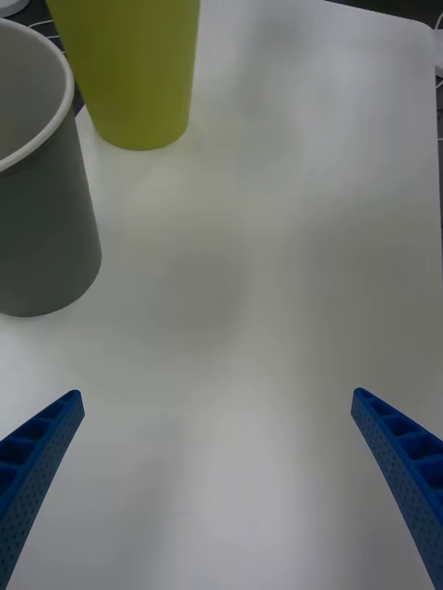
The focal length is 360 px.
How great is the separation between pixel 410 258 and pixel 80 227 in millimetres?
436

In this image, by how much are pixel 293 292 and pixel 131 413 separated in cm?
24.5

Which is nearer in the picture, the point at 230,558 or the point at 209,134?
the point at 230,558

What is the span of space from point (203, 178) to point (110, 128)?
15.7cm

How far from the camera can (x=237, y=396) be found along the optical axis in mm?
404

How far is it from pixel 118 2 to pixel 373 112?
0.484 meters

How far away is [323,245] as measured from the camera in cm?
51.1

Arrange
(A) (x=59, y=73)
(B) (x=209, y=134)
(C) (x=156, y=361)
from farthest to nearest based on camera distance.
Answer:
(B) (x=209, y=134)
(C) (x=156, y=361)
(A) (x=59, y=73)

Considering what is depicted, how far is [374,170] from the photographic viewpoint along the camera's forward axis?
1.935ft

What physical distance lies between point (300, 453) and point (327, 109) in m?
0.585

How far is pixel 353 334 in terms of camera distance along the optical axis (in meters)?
0.450

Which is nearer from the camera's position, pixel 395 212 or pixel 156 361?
pixel 156 361

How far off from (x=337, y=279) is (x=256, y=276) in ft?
0.361

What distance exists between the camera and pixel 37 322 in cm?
42.7

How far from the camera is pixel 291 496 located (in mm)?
362

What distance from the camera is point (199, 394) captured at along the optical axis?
40.3cm

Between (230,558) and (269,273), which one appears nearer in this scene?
(230,558)

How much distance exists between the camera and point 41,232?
313mm

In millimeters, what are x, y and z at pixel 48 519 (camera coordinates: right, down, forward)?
(-162, 210, 339)

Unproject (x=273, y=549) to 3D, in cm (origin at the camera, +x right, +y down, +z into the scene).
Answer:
(5.1, 24.0, 34.0)

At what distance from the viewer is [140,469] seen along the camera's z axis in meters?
0.364

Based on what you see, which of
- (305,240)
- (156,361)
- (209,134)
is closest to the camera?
(156,361)

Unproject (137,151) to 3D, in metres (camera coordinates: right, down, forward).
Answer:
(-0.129, -0.229, 0.568)
